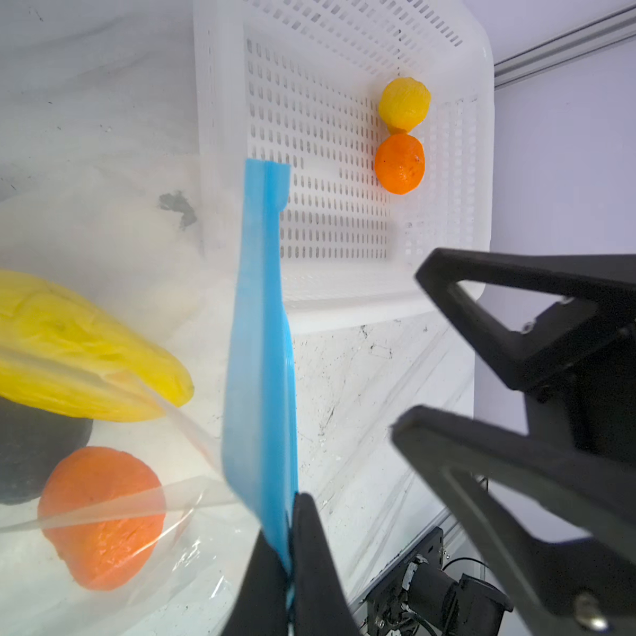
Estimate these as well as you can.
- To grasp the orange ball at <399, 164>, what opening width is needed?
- The real-world width of the orange ball at <399, 164> is close to 0.056 metres.
